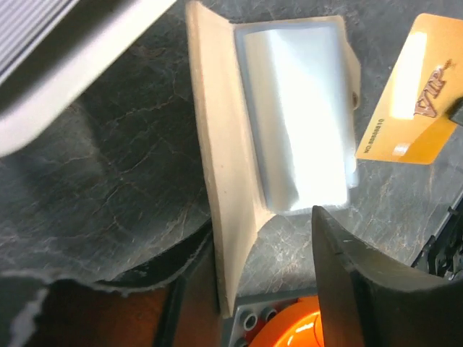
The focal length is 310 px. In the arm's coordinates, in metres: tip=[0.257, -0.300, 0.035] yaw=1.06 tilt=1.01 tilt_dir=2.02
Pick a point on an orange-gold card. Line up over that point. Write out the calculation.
Orange-gold card: at (454, 50)
Spot straight below the gripper: (257, 209)
Offset right in the image ≈ 0.071 m
Offset up in the image ≈ 0.078 m
Image right, in the arm's axes = (cos(yaw), sin(yaw)) = (cos(1.06), sin(1.06)) = (0.489, 0.872)
Image up, in the arm's axes = (-sin(yaw), cos(yaw)) = (-0.872, 0.489)
Move = offset right × image right + offset up × image up = 0.071 × (0.489, 0.872) + 0.078 × (-0.872, 0.489) = (-0.033, 0.100) m
Target = tip + move = (0.257, -0.300) + (-0.033, 0.100) = (0.224, -0.200) m
Distance to move = √((-0.033)² + 0.100²) = 0.105 m
Lined up to begin with (within 0.02 m)? 0.105 ≥ 0.02, so no
